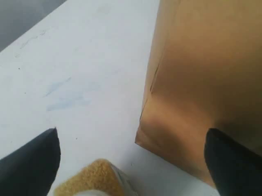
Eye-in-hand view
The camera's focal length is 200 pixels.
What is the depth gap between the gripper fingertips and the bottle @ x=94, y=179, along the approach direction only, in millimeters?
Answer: 24 millimeters.
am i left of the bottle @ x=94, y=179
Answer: No.
